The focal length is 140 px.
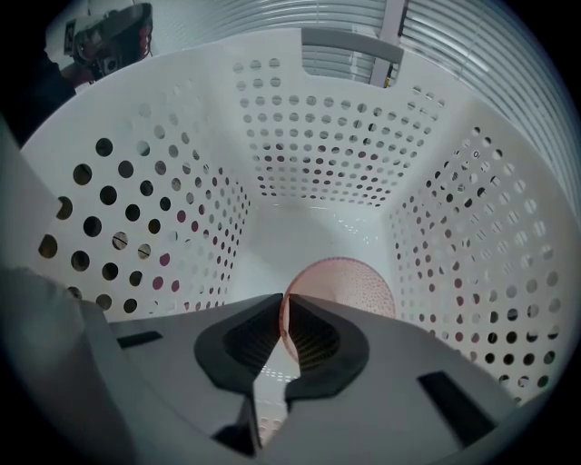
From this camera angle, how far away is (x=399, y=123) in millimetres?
210

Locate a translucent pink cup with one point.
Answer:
(349, 283)

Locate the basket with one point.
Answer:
(318,153)
